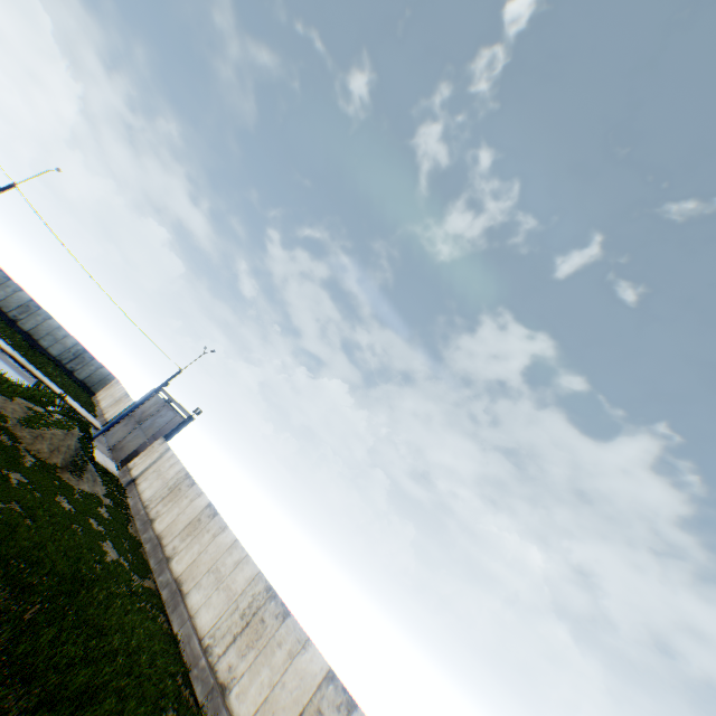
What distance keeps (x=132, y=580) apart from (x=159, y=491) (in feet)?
27.9

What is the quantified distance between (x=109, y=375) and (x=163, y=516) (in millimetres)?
31886

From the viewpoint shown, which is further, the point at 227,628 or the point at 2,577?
the point at 227,628

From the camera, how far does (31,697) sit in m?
7.30

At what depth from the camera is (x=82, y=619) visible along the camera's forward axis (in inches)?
404

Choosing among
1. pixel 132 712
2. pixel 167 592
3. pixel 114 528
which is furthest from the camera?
pixel 114 528

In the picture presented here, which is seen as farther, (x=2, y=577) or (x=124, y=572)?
(x=124, y=572)

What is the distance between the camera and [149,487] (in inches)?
895

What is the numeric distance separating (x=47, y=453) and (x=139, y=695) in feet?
42.4

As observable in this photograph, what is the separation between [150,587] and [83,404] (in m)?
26.8

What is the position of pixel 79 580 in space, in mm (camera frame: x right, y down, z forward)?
(-8943, 7143, 11516)

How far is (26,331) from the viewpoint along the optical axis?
38531 mm

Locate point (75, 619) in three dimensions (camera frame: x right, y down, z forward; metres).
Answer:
(-8.05, 7.45, 10.20)

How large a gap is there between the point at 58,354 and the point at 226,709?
142ft

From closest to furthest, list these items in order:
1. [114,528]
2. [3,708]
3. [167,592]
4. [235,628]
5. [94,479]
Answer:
[3,708] → [235,628] → [167,592] → [114,528] → [94,479]

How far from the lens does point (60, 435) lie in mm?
18406

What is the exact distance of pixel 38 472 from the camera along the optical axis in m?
15.7

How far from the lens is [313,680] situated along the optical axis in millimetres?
10836

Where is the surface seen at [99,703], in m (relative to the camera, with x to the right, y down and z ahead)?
(-5.96, 7.95, 8.24)

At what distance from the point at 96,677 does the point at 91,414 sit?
3227 cm

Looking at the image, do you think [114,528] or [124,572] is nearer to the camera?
[124,572]

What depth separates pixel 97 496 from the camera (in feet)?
63.2

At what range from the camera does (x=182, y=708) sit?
10.6m
